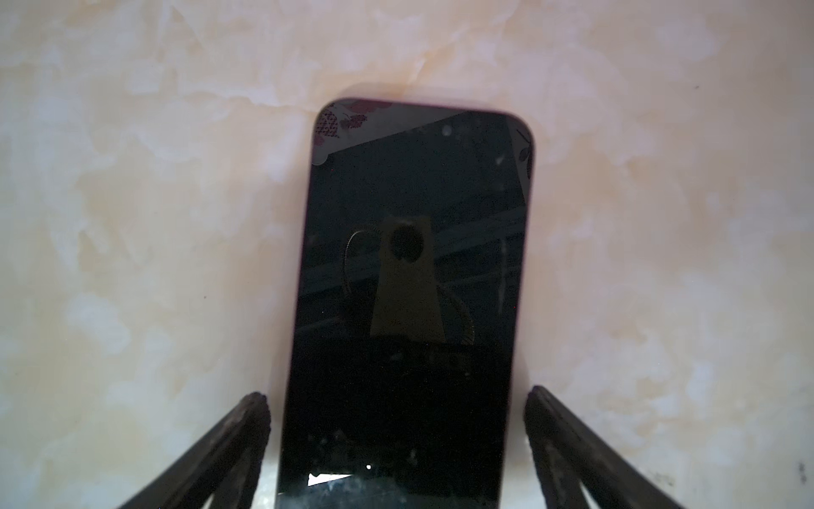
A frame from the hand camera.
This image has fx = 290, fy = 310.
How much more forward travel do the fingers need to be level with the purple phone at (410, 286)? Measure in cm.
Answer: 1.4
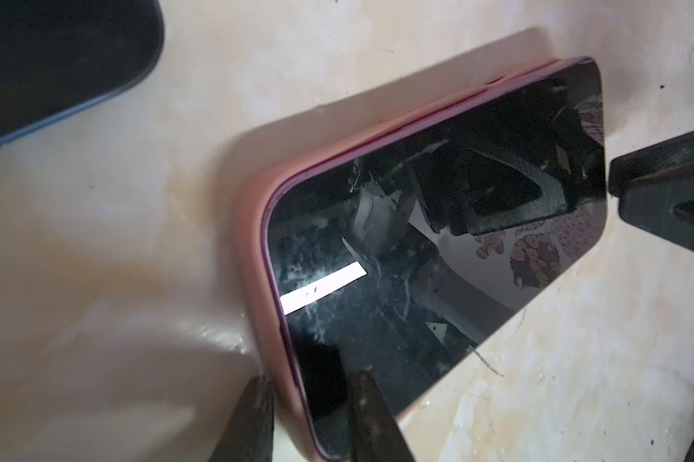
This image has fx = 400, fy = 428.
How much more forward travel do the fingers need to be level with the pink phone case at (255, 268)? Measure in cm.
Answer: 0.8
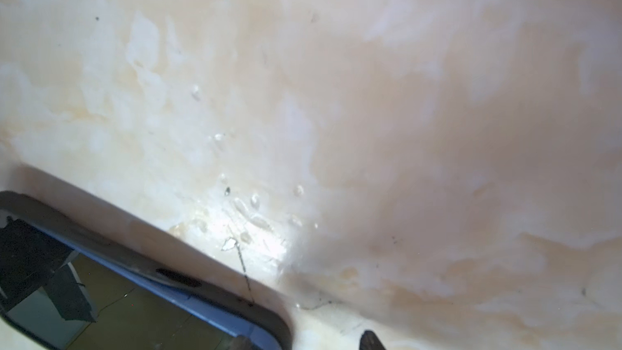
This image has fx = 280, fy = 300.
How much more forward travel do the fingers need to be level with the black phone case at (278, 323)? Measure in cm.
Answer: 1.7
